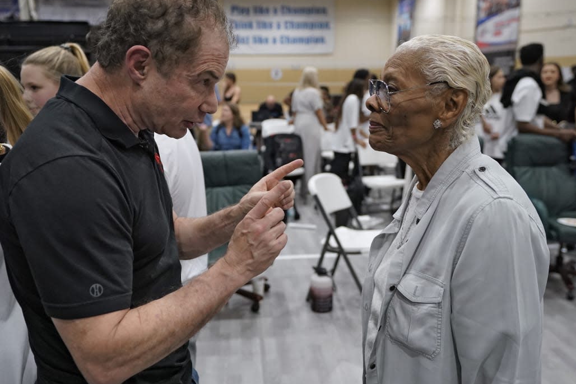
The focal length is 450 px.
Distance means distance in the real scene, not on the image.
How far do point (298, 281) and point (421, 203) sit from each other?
2.82 meters

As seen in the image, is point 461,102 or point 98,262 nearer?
point 98,262

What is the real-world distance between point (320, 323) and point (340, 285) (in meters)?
0.67

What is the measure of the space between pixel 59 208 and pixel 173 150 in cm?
103

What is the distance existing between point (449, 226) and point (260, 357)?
2.05m

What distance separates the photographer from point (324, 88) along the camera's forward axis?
28.4ft

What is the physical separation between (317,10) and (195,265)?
8.67m

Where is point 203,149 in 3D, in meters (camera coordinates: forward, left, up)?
(5.32, 1.00, 0.51)

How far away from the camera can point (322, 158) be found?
741 centimetres

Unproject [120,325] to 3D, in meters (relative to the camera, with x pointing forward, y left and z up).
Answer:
(0.76, 0.28, -0.22)

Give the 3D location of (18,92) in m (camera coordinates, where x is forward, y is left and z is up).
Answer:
(1.50, 0.90, 0.33)

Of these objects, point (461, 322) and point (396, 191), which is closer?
point (461, 322)

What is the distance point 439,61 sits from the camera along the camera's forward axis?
3.86ft

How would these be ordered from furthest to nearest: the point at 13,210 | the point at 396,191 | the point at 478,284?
the point at 396,191 > the point at 478,284 > the point at 13,210

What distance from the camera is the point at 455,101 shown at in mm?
1211

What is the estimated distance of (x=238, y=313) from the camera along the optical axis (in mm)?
3396

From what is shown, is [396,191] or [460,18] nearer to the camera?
[396,191]

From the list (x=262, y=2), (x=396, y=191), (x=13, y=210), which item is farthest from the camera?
(x=262, y=2)

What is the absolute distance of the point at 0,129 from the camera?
1.63 meters

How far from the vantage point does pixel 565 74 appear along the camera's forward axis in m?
6.74

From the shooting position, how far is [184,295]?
2.78ft

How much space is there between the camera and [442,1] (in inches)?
388

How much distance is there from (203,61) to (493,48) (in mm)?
8848
